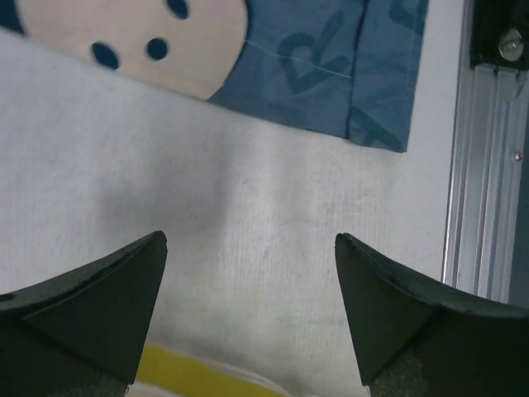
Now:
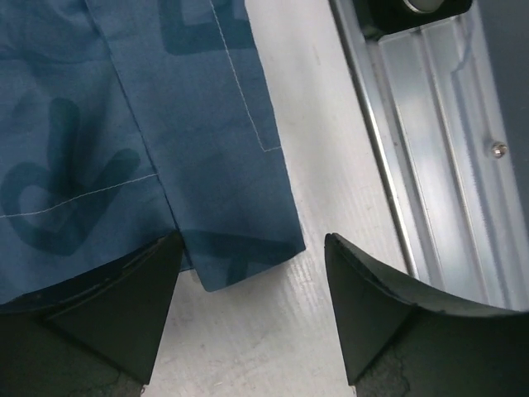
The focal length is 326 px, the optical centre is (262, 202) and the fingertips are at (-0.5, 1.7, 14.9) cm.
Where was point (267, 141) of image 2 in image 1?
[410, 85]
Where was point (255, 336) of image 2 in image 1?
[361, 192]
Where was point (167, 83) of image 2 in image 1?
[380, 30]
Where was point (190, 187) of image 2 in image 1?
[366, 90]
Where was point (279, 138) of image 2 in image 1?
[415, 88]
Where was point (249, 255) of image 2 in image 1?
[378, 135]
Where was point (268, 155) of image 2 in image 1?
[408, 92]
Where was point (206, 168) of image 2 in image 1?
[377, 84]
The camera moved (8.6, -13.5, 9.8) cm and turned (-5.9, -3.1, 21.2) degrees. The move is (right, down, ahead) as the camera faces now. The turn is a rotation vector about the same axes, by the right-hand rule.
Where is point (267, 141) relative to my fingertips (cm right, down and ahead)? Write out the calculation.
Same point in image 1: (410, 85)
Lens distortion: small
Corrected for the turn = (410, 85) rotated by (5.9, 3.1, -21.2) degrees = (377, -11)
Shift in y = -11 - 141 = -152 px
Pixels from centre = -11 - 202 = -213 px
Depth = (focal length × move down - pixels from centre × move ahead) / shift = (326 × (-13.5) - (-213) × 9.8) / (-152) = (-4401 - (-2087.4)) / (-152) = -2313.6 / (-152) = 15.2 cm
Right of the camera = (x - centre x) × depth / focal length = (267 - 262) × 15.2 / 326 = 0.2 cm
Down from the camera = (y - centre y) × depth / focal length = (141 - 202) × 15.2 / 326 = -2.8 cm
From the fingertips = (right, down, depth) - fingertips = (0.2, -2.8, 15.2) - (-0.5, 1.7, 14.9) = (0.7, -4.5, 0.3) cm
Between the fingers? no
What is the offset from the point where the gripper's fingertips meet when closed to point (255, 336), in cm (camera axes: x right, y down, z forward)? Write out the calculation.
Same point in image 1: (361, 192)
Lens distortion: small
Corrected for the turn = (361, 192) rotated by (5.9, 3.1, -21.2) degrees = (365, 119)
Shift in y = 119 - 336 = -217 px
Pixels from centre = 119 - 202 = -83 px
Depth = (focal length × move down - pixels from centre × move ahead) / shift = (326 × (-13.5) - (-83) × 9.8) / (-217) = (-4401 - (-813.4)) / (-217) = -3587.6 / (-217) = 16.5 cm
Right of the camera = (x - centre x) × depth / focal length = (255 - 262) × 16.5 / 326 = -0.4 cm
Down from the camera = (y - centre y) × depth / focal length = (336 - 202) × 16.5 / 326 = 6.8 cm
From the fingertips = (right, down, depth) - fingertips = (-0.4, 6.8, 16.5) - (-0.5, 1.7, 14.9) = (0.1, 5.1, 1.6) cm
Between the fingers? no
